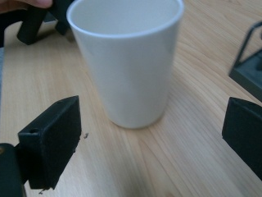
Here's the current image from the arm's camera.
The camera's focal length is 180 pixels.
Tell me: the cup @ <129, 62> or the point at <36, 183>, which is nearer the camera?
the point at <36, 183>
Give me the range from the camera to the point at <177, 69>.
22.2 cm
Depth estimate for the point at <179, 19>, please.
10.1 cm
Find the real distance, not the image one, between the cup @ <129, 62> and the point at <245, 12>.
30.5 cm
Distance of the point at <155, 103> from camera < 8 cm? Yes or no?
no
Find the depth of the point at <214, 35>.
26.2 cm
